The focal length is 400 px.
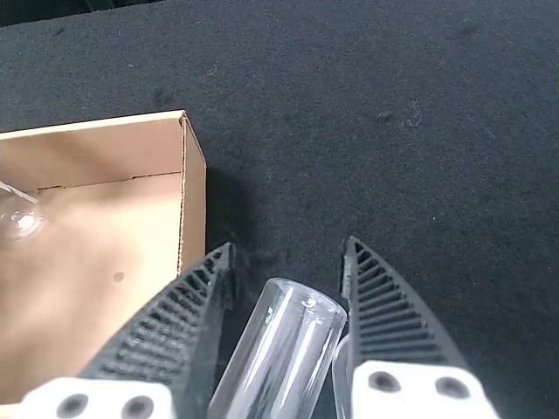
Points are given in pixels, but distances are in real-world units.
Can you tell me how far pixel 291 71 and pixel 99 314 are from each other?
210 millimetres

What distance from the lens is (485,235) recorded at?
0.711 ft

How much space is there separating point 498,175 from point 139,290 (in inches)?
8.56

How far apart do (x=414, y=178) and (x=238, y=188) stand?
10.9 cm

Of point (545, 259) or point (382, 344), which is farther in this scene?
point (545, 259)

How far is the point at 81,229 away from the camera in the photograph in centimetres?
24.9

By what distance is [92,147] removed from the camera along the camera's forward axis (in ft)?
0.77

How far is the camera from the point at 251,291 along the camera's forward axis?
218 mm

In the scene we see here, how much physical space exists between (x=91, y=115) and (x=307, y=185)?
17.7 cm

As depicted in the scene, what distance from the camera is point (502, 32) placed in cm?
28.7

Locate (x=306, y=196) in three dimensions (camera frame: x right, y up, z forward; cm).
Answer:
(1.9, 0.4, 24.3)

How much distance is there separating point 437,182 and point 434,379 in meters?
0.18

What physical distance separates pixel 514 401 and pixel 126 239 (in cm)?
21.9

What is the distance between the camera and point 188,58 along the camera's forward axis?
319 millimetres

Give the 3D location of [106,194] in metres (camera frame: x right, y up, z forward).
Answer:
(-0.110, 0.006, 0.260)

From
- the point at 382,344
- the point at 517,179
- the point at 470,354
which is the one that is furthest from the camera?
the point at 517,179

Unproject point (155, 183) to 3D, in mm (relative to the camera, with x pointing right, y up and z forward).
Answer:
(-78, 13, 259)

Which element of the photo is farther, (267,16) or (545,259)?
(267,16)

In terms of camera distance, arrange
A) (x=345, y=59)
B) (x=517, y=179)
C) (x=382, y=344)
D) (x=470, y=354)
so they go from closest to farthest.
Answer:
(x=382, y=344), (x=470, y=354), (x=517, y=179), (x=345, y=59)

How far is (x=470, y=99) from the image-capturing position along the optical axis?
263 millimetres

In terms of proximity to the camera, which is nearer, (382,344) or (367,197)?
(382,344)

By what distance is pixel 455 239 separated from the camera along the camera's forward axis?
0.714ft

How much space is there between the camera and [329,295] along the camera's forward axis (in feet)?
0.69
